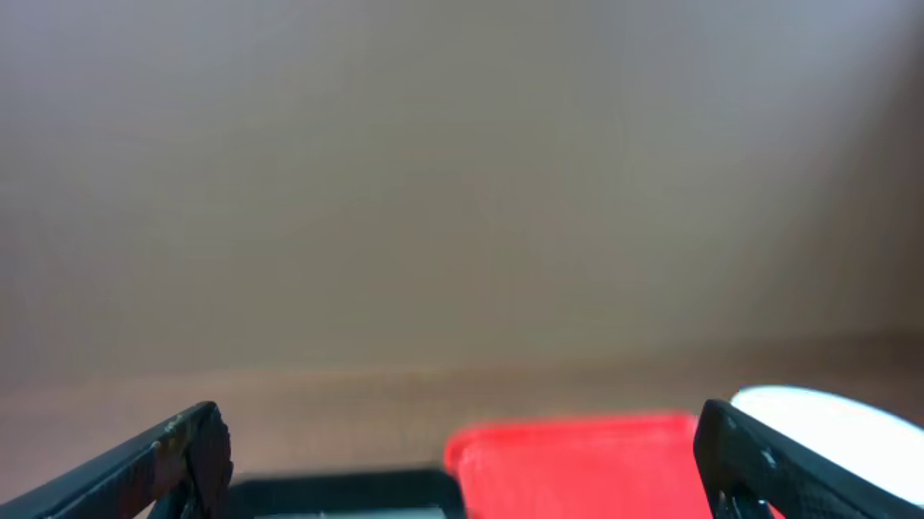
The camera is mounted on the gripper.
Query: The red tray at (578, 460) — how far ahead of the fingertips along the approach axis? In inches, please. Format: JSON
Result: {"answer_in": 10.0}
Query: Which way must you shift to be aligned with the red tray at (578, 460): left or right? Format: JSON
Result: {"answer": "right"}
